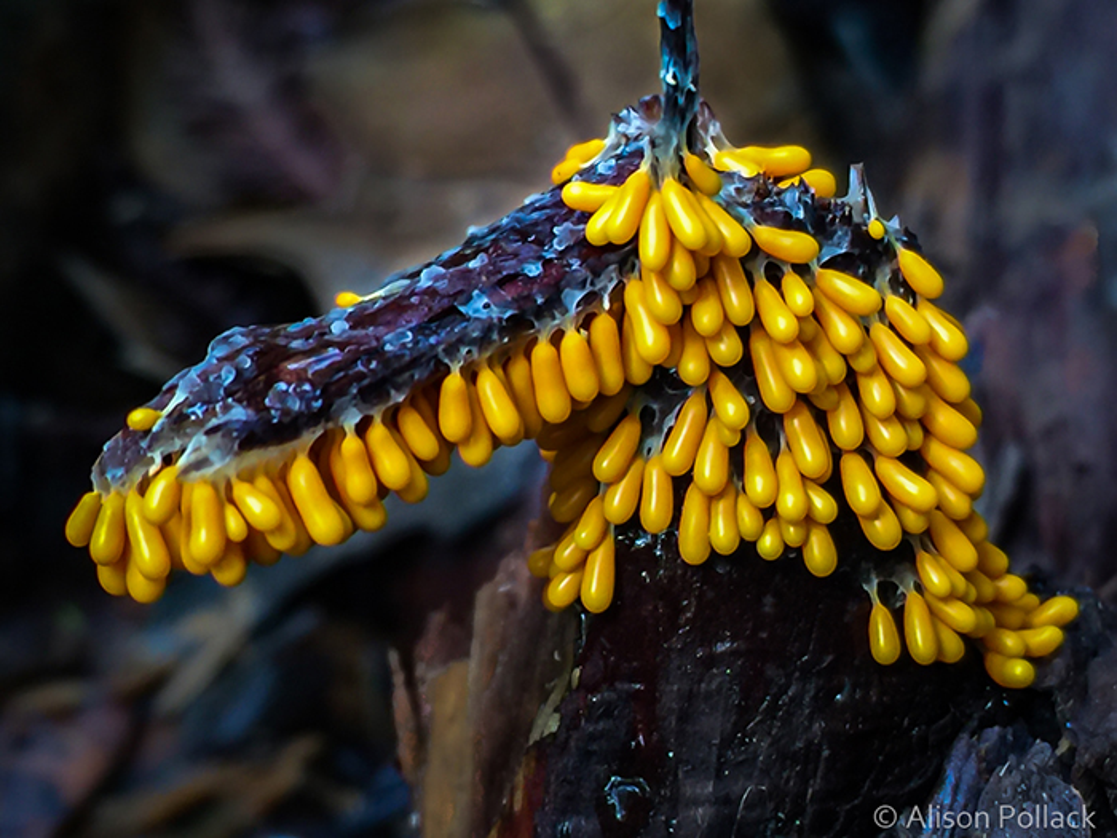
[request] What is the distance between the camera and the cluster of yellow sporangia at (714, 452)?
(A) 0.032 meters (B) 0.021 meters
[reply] A
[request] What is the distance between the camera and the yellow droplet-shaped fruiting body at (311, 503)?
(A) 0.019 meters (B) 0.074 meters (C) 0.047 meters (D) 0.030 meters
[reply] D
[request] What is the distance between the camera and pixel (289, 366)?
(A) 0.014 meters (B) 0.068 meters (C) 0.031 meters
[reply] C
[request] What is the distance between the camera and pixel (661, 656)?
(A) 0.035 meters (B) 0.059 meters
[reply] A
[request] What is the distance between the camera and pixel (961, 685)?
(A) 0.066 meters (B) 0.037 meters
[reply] B
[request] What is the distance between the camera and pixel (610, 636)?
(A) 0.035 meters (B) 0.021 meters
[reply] A
